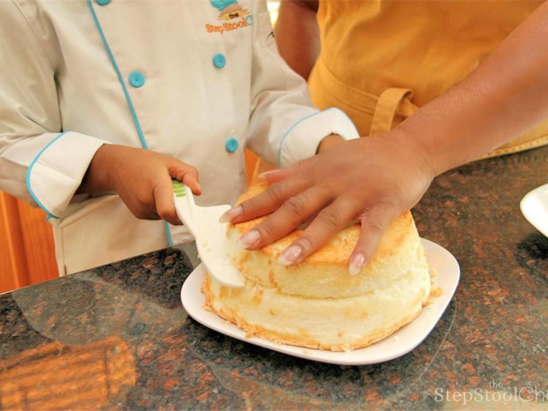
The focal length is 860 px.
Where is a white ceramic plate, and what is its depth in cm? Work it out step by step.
Location: (354, 357)
Edges: (189, 315), (443, 311)
Apparent size = sqrt((443 - 189)^2 + (315 - 311)^2) = 254 px
Physical size: about 26.3 cm
Depth = focal length * physical size / apparent size = 860 * 26.3 / 254 = 89.0 cm
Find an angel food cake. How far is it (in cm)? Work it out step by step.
Location: (325, 289)
Edges: (206, 295), (428, 282)
Apparent size = sqrt((428 - 206)^2 + (295 - 282)^2) = 222 px
Physical size: about 22.5 cm
Depth = focal length * physical size / apparent size = 860 * 22.5 / 222 = 87.2 cm
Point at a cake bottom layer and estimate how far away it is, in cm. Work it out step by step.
Location: (321, 312)
Edges: (208, 307), (421, 307)
Apparent size = 421 - 208 = 213 px
Physical size: about 21.7 cm
Depth = focal length * physical size / apparent size = 860 * 21.7 / 213 = 87.6 cm
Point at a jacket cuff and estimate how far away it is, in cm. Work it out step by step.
Location: (60, 169)
Edges: (38, 205), (83, 135)
Apparent size = sqrt((83 - 38)^2 + (205 - 135)^2) = 83 px
Physical size: about 10.4 cm
Depth = focal length * physical size / apparent size = 860 * 10.4 / 83 = 107.8 cm
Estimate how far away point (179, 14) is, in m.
1.152
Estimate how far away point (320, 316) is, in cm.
85.8
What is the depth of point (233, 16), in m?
1.214
